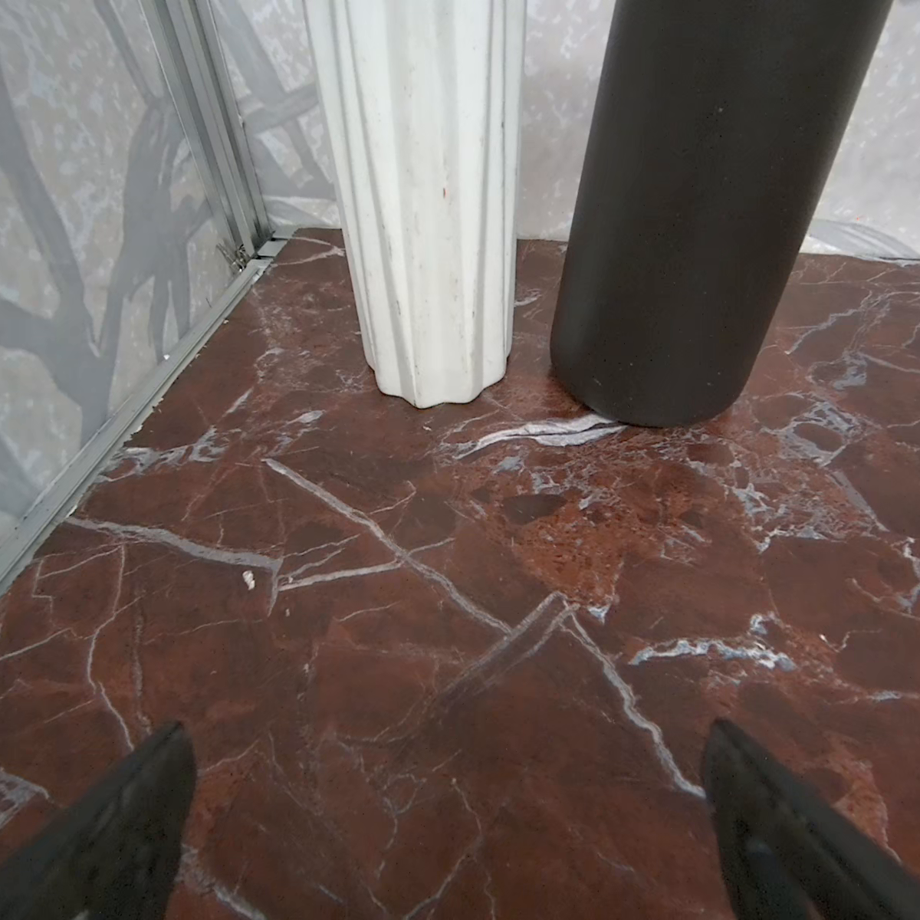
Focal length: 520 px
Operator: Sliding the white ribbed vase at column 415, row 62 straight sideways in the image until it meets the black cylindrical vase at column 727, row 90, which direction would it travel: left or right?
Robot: right
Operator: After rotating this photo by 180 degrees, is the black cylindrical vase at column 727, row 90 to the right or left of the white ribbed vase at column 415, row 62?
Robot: left
